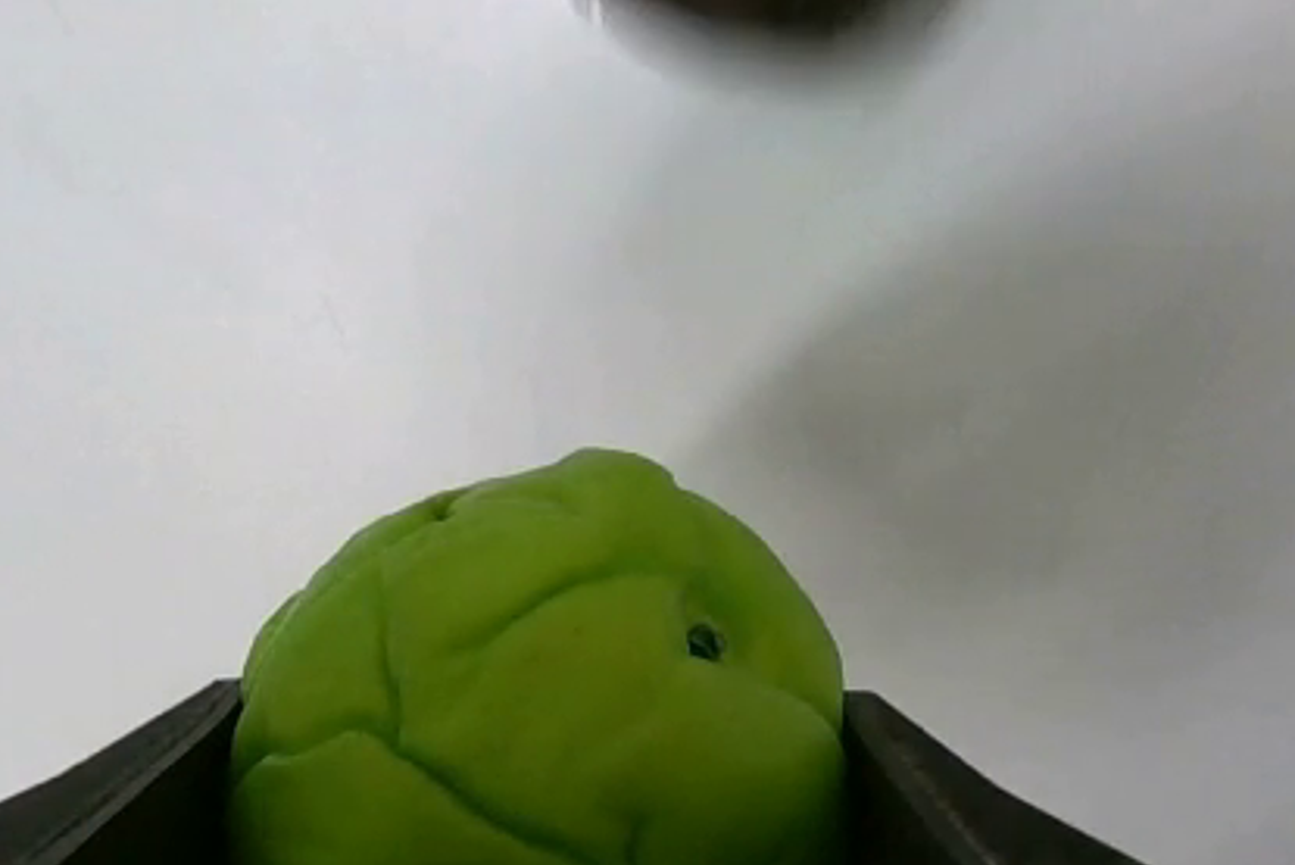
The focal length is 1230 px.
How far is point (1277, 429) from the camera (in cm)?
22.3
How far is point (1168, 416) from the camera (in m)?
0.23
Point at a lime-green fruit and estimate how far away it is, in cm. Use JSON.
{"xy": [538, 760], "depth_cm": 11.1}
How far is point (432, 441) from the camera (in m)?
0.28
